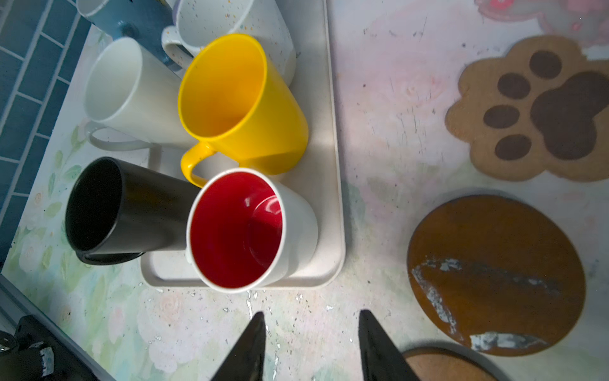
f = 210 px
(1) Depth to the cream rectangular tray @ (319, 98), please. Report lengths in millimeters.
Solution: 250 mm
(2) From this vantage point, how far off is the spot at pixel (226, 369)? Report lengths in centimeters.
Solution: 6.4 cm
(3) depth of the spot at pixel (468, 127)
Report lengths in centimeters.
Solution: 19.1 cm
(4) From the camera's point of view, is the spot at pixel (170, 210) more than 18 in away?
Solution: no
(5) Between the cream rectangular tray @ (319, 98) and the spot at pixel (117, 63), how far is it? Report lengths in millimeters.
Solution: 212 mm
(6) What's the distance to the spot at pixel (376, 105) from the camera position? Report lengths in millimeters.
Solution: 226 mm
